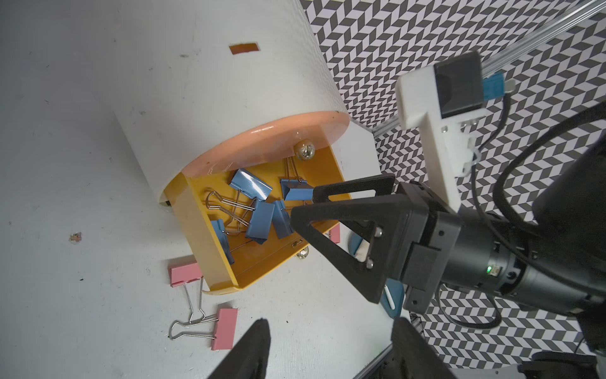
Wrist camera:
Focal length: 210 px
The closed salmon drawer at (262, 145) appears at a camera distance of 185 mm.
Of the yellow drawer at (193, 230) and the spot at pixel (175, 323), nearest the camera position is the yellow drawer at (193, 230).
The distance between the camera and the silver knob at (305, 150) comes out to 231 mm.
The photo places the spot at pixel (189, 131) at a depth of 163 mm.
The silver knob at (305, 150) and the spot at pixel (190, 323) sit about 276 mm from each other.
